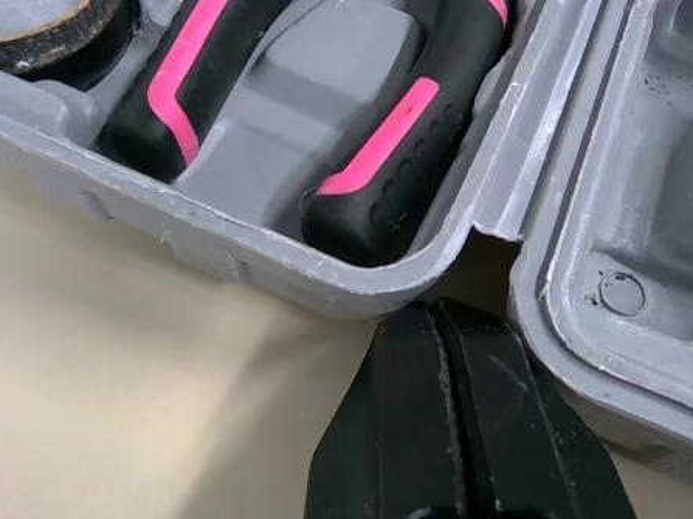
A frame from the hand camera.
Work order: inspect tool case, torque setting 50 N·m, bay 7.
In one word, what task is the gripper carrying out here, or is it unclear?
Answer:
Unclear
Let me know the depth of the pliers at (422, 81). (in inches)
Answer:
3.9 inches
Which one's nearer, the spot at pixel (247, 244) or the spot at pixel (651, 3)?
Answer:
The spot at pixel (247, 244)
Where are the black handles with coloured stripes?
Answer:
They are lying in a compartment of the open grey plastic case.
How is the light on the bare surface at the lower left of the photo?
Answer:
It is uneven, with a bright patch and soft shadows.
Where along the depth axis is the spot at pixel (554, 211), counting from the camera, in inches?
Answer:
3.3 inches
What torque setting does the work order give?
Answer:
50 N·m
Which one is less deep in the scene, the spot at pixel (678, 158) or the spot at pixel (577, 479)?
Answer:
The spot at pixel (577, 479)
